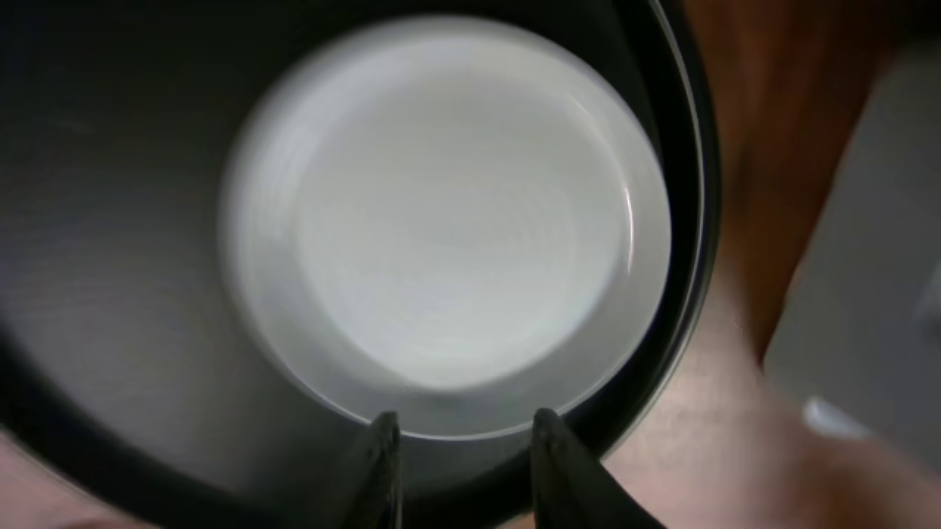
Operator: So if I just push forward from here, do I pass within 0.03 m of the plate at x=440, y=221?
Robot: yep
Operator: Determine if the end effector, advanced 0.1 m along its pointing direction, would still be short of the plate at x=440, y=221.
Robot: yep
